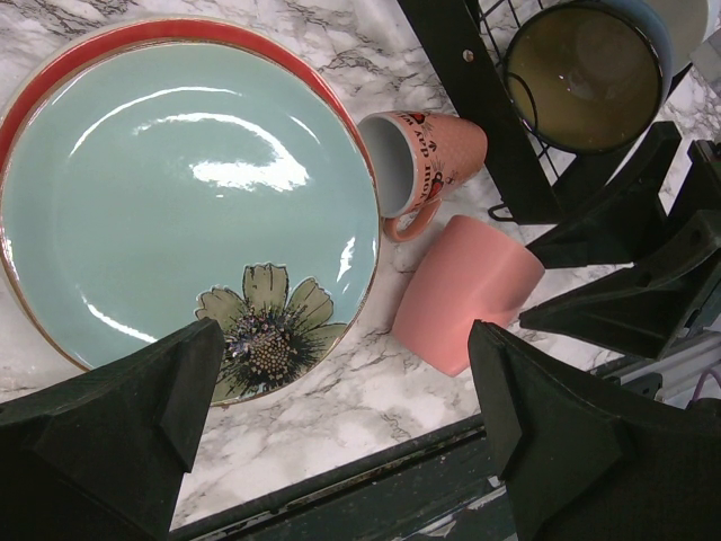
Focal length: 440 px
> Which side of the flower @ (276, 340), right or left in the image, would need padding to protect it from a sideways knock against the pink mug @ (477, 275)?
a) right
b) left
a
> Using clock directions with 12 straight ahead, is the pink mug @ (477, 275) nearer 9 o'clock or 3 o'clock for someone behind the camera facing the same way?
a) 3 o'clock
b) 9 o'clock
a
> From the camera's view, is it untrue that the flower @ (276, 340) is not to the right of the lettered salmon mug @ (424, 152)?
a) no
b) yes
a
